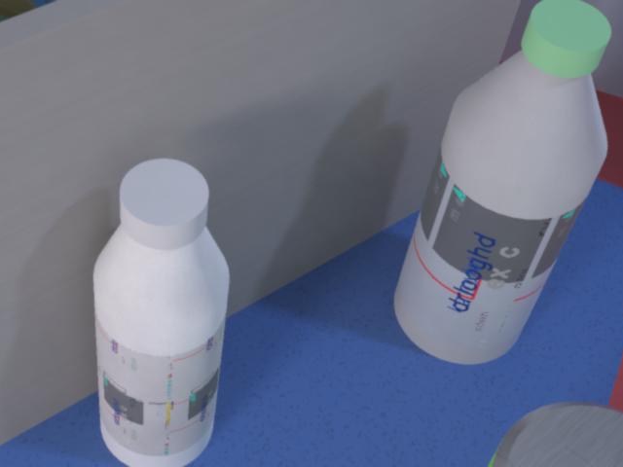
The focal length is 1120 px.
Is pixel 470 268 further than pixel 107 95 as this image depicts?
Yes

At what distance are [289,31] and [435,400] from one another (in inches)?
7.94

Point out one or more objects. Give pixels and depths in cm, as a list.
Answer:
- bottle (506,189): 44.4 cm

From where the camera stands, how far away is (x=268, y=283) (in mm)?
543

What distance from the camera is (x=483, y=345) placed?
52.9 cm

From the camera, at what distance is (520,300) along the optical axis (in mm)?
505

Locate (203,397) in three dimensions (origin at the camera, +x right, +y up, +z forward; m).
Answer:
(-0.044, -0.066, 0.454)

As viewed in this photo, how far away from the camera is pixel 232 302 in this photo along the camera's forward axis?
0.532m

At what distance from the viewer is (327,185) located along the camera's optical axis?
513 millimetres

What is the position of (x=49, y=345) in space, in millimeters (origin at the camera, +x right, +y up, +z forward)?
(-107, -46, 454)

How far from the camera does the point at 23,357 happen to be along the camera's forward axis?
0.448 meters

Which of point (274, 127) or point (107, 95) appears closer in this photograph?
point (107, 95)

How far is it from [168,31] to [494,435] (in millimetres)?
256

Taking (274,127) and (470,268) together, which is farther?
(470,268)

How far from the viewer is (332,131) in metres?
0.482

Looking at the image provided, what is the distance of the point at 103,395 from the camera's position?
458 mm

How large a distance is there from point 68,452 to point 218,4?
0.219 meters

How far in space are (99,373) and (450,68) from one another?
0.679 feet
